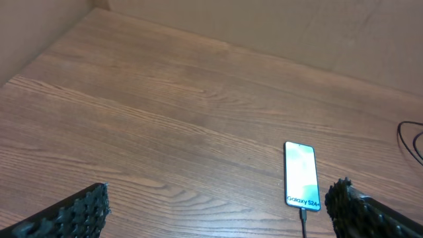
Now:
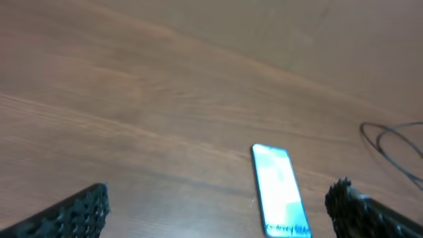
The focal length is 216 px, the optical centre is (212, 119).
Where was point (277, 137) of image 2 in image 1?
[308, 135]
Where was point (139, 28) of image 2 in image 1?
[204, 45]
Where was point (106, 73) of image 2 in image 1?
[184, 89]
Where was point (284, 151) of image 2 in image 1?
[311, 148]
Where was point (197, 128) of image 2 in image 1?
[246, 128]
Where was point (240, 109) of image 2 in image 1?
[280, 112]
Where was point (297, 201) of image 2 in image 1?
[313, 184]
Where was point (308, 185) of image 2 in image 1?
[328, 174]
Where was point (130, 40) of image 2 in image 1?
[198, 58]
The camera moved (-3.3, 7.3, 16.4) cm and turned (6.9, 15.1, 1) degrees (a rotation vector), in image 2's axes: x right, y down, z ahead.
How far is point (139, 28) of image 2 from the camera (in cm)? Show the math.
Same point in image 1: (204, 45)
Lens distortion: small
Corrected for the turn = (204, 45) rotated by (-6.9, -15.1, -1) degrees = (145, 71)
Disparity in y = 71 - 28 = 43 px
Pixels from centre = 71 - 119 = -48 px
Depth = (focal length * move down - pixels from centre * move ahead) / disparity = (216 * 7.3 - (-48) * 16.4) / 43 = (1576.8 - (-787.2)) / 43 = 2364 / 43 = 55.0 cm
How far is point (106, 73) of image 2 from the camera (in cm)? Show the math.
Same point in image 1: (184, 89)
Lens distortion: small
Corrected for the turn = (184, 89) rotated by (-6.9, -15.1, -1) degrees = (123, 115)
Disparity in y = 115 - 73 = 42 px
Pixels from centre = 115 - 119 = -4 px
Depth = (focal length * move down - pixels from centre * move ahead) / disparity = (216 * 7.3 - (-4) * 16.4) / 42 = (1576.8 - (-65.6)) / 42 = 1642.4 / 42 = 39.1 cm
